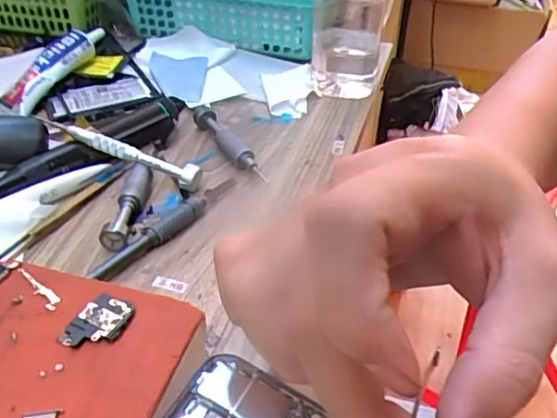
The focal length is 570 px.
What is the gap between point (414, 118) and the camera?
160.3 cm

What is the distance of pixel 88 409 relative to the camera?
0.736ft

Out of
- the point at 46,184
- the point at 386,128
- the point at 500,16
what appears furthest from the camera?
the point at 500,16

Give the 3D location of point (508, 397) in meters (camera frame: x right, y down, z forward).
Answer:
(0.065, 0.054, 0.163)

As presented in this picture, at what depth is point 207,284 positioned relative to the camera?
13.02 inches

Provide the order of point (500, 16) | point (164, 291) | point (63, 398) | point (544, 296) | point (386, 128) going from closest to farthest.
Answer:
point (544, 296) < point (63, 398) < point (164, 291) < point (386, 128) < point (500, 16)

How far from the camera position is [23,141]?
0.408m

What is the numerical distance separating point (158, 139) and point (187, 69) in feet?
0.362

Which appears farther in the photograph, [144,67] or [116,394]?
[144,67]

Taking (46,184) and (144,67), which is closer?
(46,184)

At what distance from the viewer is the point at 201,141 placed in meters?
0.456

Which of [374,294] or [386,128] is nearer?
[374,294]

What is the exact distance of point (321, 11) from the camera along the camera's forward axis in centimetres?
52.5

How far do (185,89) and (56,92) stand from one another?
4.55 inches

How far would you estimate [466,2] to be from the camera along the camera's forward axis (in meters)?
1.954

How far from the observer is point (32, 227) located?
367mm

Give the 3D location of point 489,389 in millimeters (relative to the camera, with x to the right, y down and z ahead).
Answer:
(60, 51, 163)

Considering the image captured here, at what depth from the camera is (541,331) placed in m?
0.169

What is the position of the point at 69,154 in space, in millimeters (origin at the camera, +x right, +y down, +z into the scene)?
(-148, -38, 408)

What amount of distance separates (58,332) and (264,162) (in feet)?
0.712

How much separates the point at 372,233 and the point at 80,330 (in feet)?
0.520

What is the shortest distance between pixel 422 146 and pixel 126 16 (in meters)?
0.492

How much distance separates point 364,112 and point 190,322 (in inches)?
11.76
